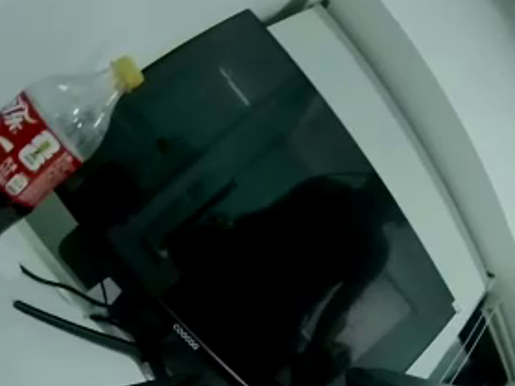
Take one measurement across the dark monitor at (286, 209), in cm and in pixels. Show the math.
True size ≈ 38.2 cm
Endpoints: (157, 328), (356, 145)
Apparent size = √((356 − 157)² + (328 − 145)²) = 270 px
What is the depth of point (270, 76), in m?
0.365
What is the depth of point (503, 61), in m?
0.968
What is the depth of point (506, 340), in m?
1.196
